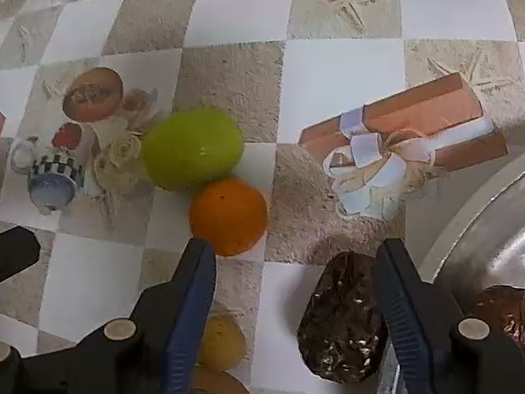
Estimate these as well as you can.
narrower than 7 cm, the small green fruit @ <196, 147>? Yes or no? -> yes
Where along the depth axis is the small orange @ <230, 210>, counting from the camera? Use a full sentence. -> The distance from the camera to the small orange @ <230, 210> comes out to 18.4 cm.
